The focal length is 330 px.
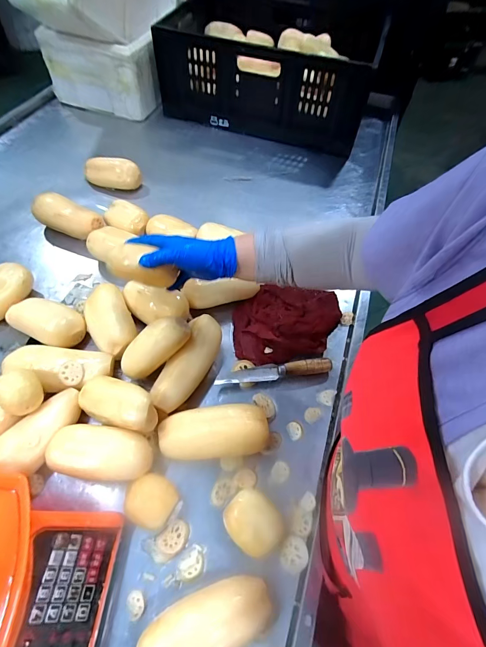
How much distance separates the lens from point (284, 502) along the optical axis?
0.47 meters

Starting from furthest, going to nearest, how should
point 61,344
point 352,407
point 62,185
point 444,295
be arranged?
point 62,185 → point 61,344 → point 352,407 → point 444,295

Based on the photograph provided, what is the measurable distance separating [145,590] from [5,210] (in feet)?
2.90

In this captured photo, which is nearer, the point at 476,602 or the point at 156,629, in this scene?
the point at 476,602

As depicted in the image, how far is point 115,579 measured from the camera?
1.389ft

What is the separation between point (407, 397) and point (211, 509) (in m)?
0.37

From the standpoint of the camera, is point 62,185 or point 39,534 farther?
point 62,185

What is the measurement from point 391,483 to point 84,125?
122.1 centimetres

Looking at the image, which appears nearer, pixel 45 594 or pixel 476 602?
pixel 476 602

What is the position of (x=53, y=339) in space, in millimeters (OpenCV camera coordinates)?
(-321, 27, 559)

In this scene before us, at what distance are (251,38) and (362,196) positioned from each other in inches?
27.05

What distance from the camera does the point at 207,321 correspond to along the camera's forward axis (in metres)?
0.57

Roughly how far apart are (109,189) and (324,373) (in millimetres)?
712

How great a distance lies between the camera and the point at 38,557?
373 mm

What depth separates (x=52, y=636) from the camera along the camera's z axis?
0.35m

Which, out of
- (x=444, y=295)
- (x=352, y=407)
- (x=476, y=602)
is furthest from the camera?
(x=352, y=407)

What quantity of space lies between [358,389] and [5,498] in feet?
1.37

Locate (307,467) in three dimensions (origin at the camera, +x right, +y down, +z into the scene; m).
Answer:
(0.098, 0.219, 0.502)

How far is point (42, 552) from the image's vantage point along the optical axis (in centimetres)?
37.6

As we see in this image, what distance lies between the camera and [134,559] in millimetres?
435

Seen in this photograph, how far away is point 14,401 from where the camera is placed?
1.510 ft

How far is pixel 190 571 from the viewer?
42.9 cm

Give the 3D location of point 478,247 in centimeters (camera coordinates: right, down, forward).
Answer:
(15.6, -5.0, 21.9)
